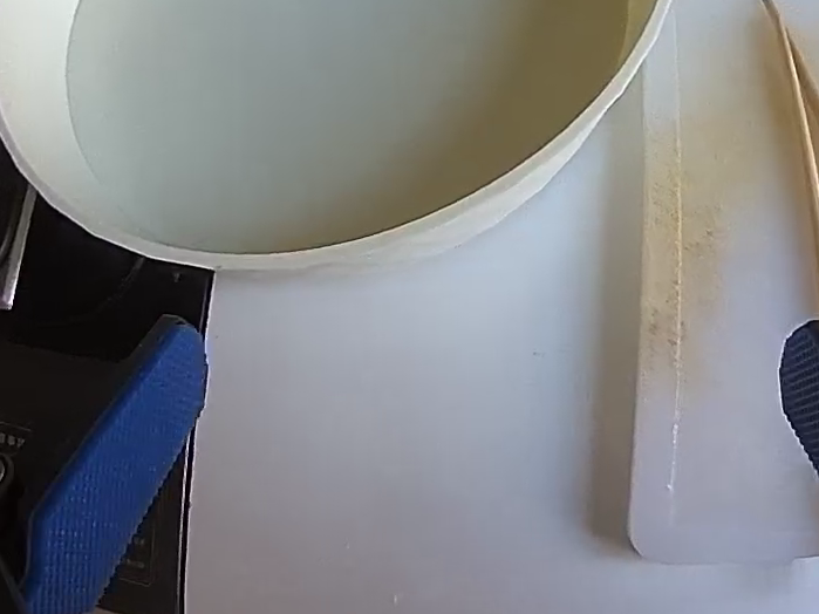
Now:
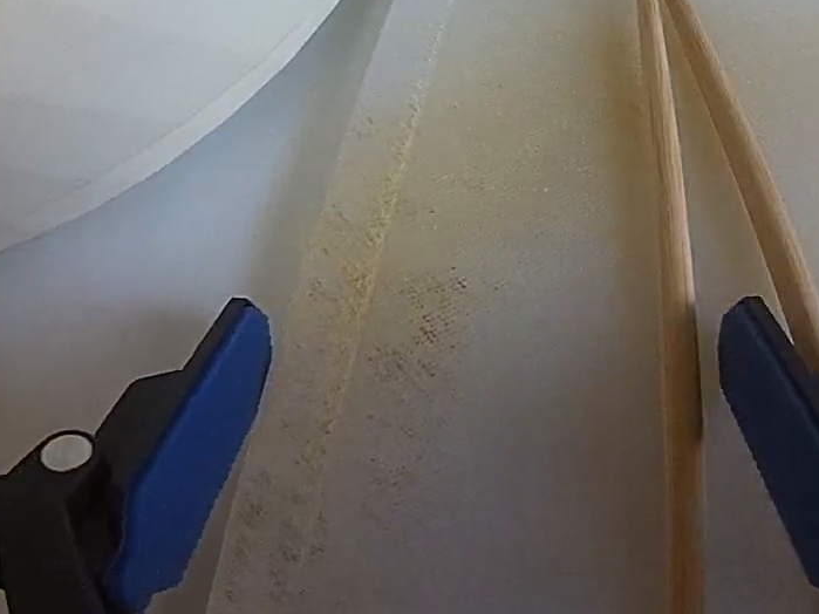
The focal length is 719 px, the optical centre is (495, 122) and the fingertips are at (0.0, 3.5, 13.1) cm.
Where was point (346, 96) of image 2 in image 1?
[634, 115]
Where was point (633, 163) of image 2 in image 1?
[785, 140]
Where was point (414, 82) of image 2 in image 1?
[671, 108]
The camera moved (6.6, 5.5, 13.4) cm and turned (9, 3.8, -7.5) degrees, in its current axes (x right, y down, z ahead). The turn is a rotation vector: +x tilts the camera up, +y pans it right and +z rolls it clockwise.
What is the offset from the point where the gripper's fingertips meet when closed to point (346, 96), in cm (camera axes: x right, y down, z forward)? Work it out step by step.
Match in image 1: (634, 115)
Lens distortion: small
Without the rotation = (634, 115) rotated by (-9, -3.8, 7.5) degrees = (579, 243)
Parallax in x = 579 - 346 = 233 px
Pixels from centre = 579 - 495 = 84 px
Depth = (focal length * move right - pixels from centre * move ahead) / parallax = (719 * 6.6 - 84 * 13.4) / 233 = (4745.4 - 1125.6) / 233 = 3619.8 / 233 = 15.5 cm
Right of the camera = (x - centre x) * depth / focal length = (346 - 495) * 15.5 / 719 = -3.2 cm
Down from the camera = (y - centre y) * depth / focal length = (96 - 122) * 15.5 / 719 = -0.6 cm
Offset = (right, down, depth) - fingertips = (-3.2, -0.6, 15.5) - (0.0, 3.5, 13.1) = (-3.2, -4.1, 2.4) cm
If I closed now, would that point be between the fingertips? no
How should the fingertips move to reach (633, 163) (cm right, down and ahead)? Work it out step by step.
Match in image 1: (785, 140)
Lens distortion: noticeable, but triangulation still works here
Without the rotation = (785, 140) rotated by (-9, -3.8, 7.5) degrees = (724, 287)
Parallax in y = 287 - 163 = 124 px
Pixels from centre = 287 - 122 = 165 px
Depth = (focal length * move down - pixels from centre * move ahead) / parallax = (719 * 5.5 - 165 * 13.4) / 124 = (3954.5 - 2211) / 124 = 1743.5 / 124 = 14.1 cm
Right of the camera = (x - centre x) * depth / focal length = (633 - 495) * 14.1 / 719 = 2.7 cm
Down from the camera = (y - centre y) * depth / focal length = (163 - 122) * 14.1 / 719 = 0.8 cm
Offset = (right, down, depth) - fingertips = (2.7, 0.8, 14.1) - (0.0, 3.5, 13.1) = (2.7, -2.7, 1.0) cm
If I closed now, would that point be between the fingertips? no
